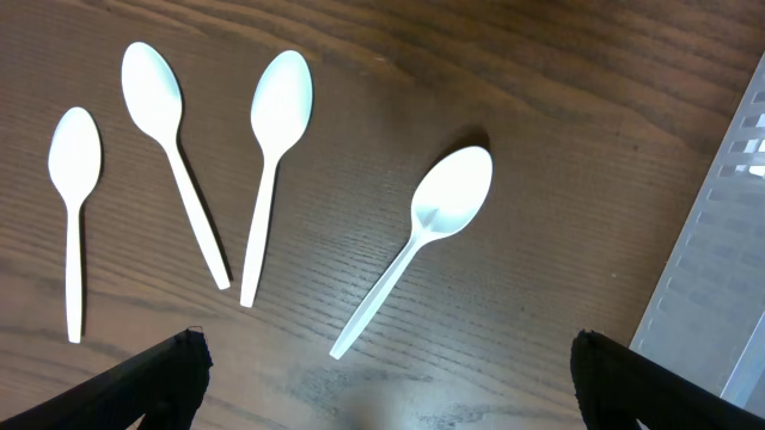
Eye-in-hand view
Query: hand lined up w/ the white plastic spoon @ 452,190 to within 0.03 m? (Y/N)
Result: N
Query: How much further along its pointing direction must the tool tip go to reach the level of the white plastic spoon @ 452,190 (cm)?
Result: 14.1
